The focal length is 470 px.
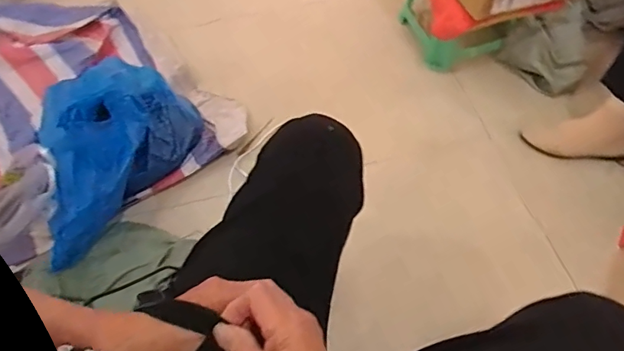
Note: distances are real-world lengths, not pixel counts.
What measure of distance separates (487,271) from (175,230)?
67.9cm

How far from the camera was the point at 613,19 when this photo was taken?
126.2 cm

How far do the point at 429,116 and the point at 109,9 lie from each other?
988 millimetres

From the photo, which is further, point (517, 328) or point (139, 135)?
point (139, 135)

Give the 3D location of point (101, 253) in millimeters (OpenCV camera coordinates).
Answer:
(-437, 163, 980)

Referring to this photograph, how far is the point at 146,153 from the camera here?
1049 mm

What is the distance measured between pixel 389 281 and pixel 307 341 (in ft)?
2.26

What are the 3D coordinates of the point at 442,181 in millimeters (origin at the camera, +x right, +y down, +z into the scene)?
(285, 12, 1031)

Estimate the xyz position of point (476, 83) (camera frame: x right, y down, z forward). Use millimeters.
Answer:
(418, -233, 1195)

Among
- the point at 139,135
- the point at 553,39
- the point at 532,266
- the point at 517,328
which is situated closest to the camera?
the point at 517,328

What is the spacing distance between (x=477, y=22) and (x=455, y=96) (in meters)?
0.18

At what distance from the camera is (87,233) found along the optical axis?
0.96 m

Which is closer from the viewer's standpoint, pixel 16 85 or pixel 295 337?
pixel 295 337

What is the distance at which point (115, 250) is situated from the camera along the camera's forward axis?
3.220ft

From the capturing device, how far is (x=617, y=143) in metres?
1.06

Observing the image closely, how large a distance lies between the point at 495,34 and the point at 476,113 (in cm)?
23.7

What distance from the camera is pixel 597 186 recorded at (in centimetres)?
102.9

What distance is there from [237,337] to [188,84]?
3.266 ft

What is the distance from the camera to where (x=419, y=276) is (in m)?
0.97

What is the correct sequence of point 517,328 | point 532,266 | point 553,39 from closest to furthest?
point 517,328
point 532,266
point 553,39

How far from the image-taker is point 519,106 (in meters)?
1.16

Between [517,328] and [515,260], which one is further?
[515,260]

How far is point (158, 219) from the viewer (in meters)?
1.07
